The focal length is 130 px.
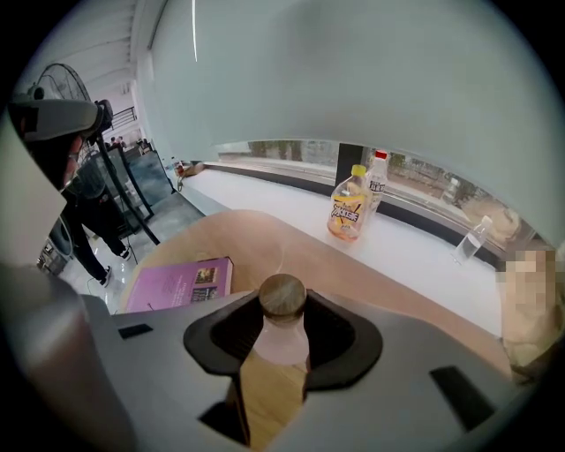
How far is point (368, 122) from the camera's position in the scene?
25.3 centimetres

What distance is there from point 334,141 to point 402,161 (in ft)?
1.04

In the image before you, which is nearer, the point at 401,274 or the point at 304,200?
the point at 401,274

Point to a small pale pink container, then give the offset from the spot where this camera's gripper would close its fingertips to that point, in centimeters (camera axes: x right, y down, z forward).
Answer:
(280, 342), offset (0.1, 12.0, 5.0)

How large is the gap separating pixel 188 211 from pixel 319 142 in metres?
1.63

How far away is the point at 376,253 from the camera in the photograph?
0.33 m

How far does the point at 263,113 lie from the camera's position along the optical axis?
1.369 feet

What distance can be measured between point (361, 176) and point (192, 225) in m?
0.49

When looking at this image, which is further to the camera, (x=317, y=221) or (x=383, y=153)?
(x=317, y=221)

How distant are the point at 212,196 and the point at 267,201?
356 millimetres

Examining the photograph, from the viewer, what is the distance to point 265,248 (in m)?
0.29

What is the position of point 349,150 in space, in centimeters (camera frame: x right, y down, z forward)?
(20.2, -23.0, 36.0)

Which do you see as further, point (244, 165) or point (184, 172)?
point (184, 172)

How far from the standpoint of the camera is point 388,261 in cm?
30.0

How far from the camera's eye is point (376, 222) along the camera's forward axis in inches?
16.56

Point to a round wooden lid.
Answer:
(282, 296)

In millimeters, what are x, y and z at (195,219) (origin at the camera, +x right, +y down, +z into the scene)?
(-959, -54, 1288)

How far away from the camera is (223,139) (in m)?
0.66

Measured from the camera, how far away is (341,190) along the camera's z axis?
0.30m
